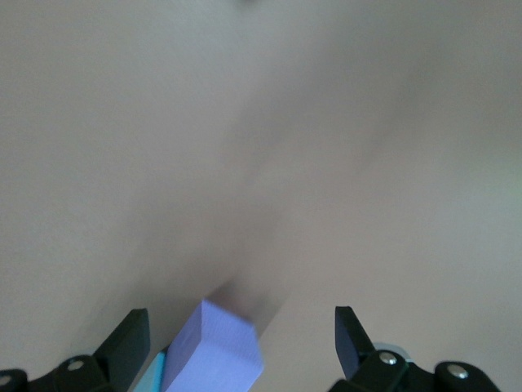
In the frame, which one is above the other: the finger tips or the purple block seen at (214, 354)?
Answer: In the frame, the finger tips are above the purple block seen at (214, 354).
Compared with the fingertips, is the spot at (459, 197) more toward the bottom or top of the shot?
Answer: The spot at (459, 197) is nearer the top of the shot than the fingertips.
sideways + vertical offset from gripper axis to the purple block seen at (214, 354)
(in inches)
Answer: The move is 1.0 inches to the left and 2.7 inches down.
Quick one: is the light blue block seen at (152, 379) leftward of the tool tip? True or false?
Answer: True
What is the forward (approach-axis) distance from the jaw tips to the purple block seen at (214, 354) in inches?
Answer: I'd say 2.7 inches.
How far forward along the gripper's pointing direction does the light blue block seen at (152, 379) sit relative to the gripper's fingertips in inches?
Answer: About 3.7 inches along the axis.
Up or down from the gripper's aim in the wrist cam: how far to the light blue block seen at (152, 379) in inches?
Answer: Go 4.2 inches down.
